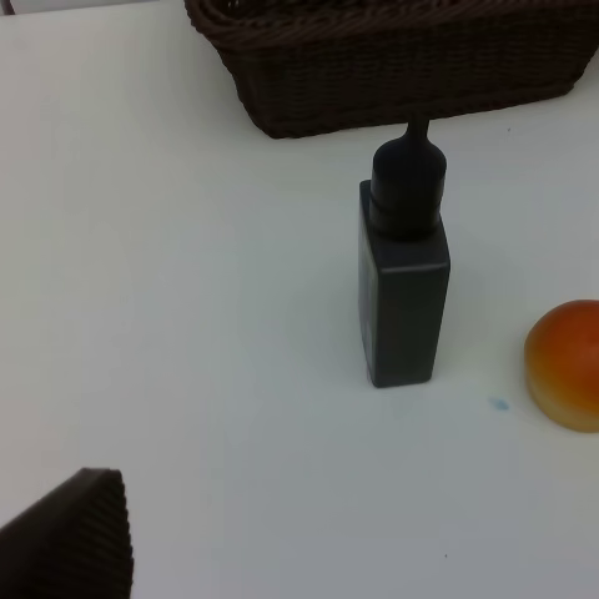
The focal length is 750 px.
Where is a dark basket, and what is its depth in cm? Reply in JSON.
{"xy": [316, 65], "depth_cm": 49.1}
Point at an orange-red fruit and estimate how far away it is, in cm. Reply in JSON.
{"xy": [590, 352], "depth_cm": 37.3}
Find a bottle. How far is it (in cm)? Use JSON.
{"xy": [404, 261], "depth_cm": 33.1}
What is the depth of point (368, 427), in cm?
40.0
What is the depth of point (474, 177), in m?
0.528
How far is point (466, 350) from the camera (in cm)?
43.2
